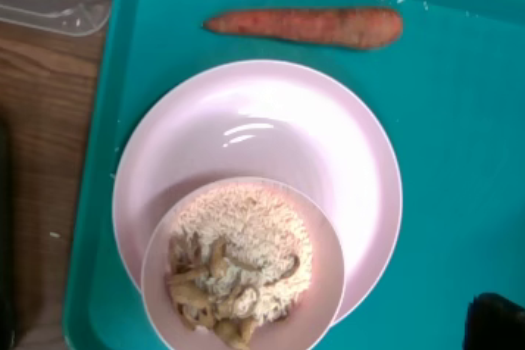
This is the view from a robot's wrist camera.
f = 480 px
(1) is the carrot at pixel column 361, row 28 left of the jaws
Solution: No.
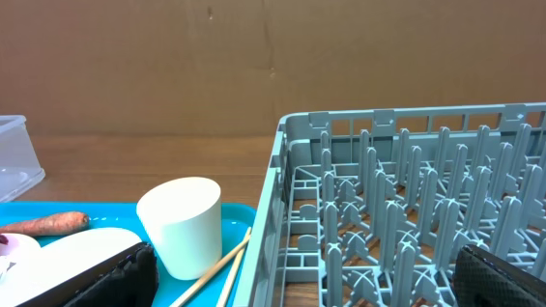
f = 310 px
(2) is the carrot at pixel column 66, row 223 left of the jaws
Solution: Yes.
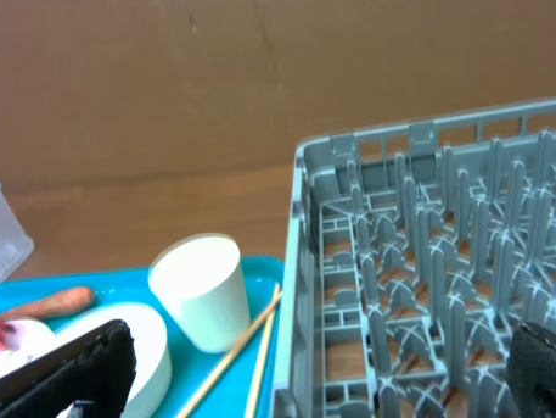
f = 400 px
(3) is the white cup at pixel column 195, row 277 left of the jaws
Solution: Yes.
